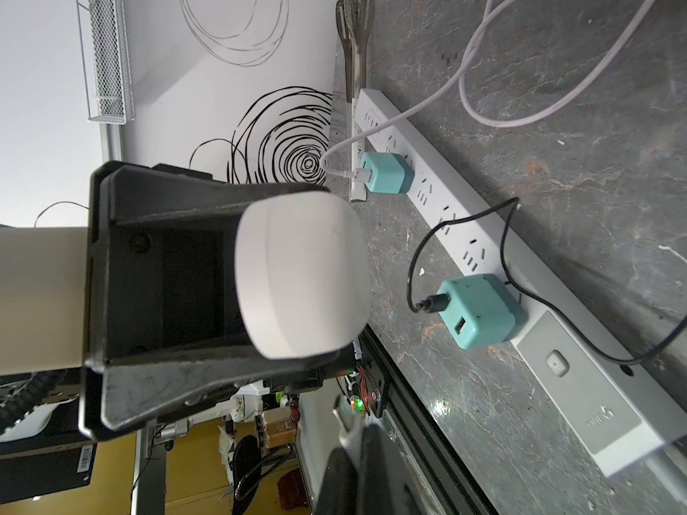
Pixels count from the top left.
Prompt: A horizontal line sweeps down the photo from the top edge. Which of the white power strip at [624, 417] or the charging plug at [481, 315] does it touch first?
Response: the charging plug

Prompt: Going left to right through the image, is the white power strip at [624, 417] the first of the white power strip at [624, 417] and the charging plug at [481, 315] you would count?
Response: no

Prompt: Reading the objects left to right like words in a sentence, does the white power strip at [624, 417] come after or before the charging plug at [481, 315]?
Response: after

